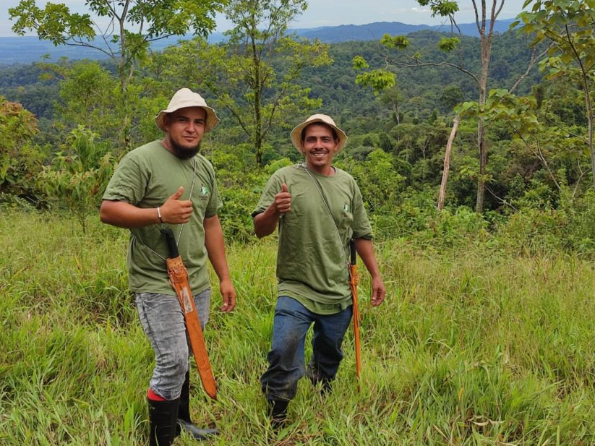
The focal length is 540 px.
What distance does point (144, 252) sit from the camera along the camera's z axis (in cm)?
244

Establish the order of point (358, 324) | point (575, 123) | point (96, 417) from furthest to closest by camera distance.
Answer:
point (575, 123)
point (358, 324)
point (96, 417)

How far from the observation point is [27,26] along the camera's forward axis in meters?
10.8

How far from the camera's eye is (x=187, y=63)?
1866 centimetres

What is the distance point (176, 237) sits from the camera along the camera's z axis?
98.8 inches

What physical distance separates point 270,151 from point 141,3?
10893 mm

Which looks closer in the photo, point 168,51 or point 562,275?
point 562,275

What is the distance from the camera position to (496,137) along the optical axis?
3145cm

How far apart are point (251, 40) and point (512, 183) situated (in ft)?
38.8

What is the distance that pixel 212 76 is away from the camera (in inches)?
758

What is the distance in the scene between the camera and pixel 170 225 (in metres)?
2.50

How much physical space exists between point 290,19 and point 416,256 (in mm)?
15874

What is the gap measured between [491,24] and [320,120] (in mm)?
9513

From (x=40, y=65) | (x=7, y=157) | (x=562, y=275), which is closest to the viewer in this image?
(x=562, y=275)

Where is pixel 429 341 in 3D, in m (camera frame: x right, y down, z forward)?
(0.88, 0.79, 3.63)

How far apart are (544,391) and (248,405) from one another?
4.92ft

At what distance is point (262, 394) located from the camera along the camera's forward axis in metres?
2.81

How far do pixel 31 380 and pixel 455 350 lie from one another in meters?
2.44

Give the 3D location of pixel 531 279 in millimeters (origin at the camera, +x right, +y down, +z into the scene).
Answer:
(1974, 476, 4613)

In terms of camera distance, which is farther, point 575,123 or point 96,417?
point 575,123

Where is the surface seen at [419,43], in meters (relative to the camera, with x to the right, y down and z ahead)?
(16.57, -24.47, 73.48)

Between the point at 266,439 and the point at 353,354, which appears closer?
the point at 266,439

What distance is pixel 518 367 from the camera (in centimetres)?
318
